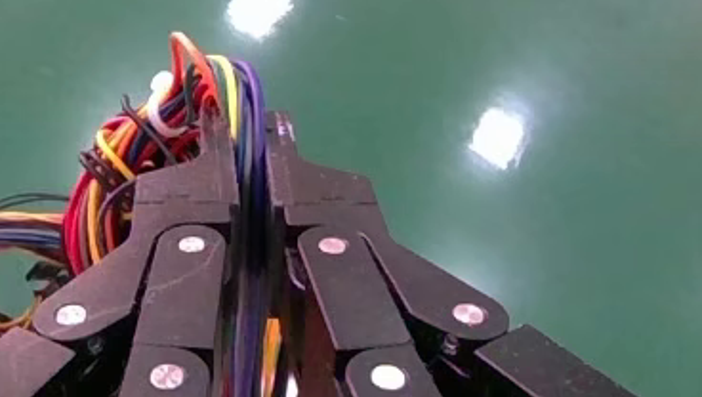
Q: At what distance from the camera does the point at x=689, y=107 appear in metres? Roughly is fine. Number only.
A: 2.9
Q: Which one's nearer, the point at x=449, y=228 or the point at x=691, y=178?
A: point at x=449, y=228
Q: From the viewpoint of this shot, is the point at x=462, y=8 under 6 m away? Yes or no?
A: yes
